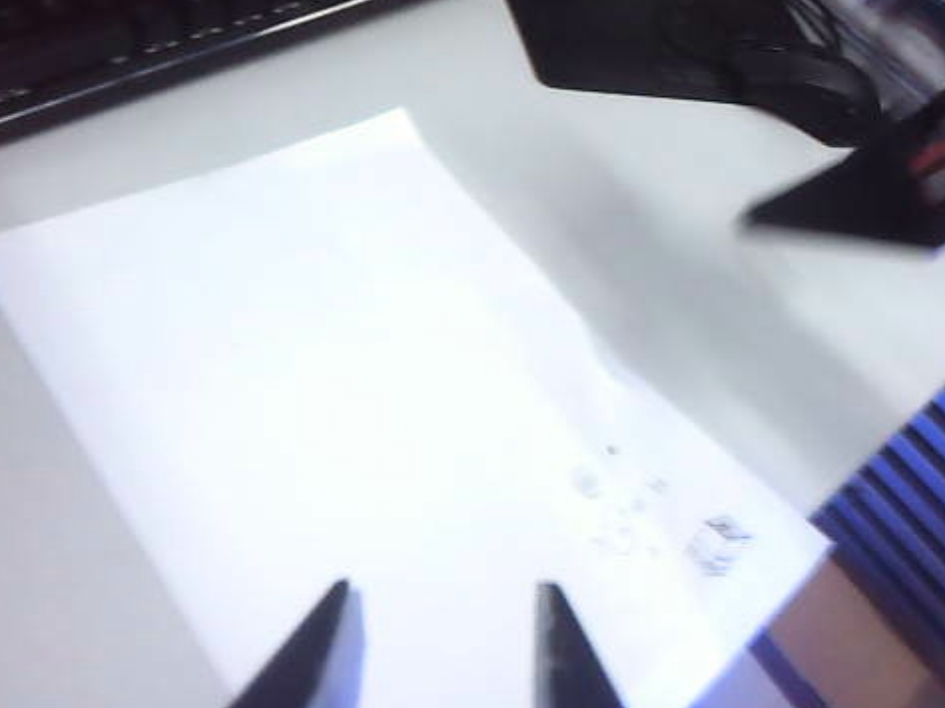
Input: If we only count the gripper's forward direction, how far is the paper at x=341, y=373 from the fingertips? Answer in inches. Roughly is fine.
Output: Approx. 9in.
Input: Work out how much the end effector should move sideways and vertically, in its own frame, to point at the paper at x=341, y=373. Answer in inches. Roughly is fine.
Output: Left by 3in and down by 6in.
